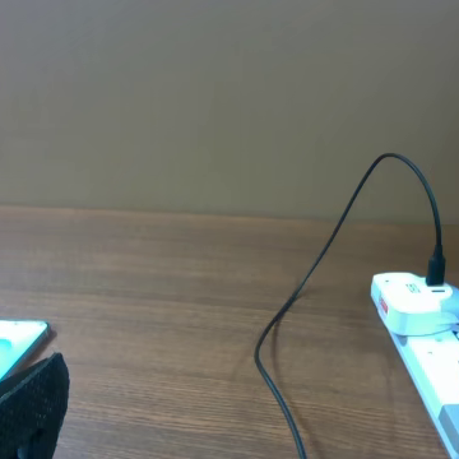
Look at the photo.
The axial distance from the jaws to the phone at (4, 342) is 22.3 centimeters.
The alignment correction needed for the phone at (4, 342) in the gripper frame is 24.1 centimeters to the left and 17.8 centimeters down.
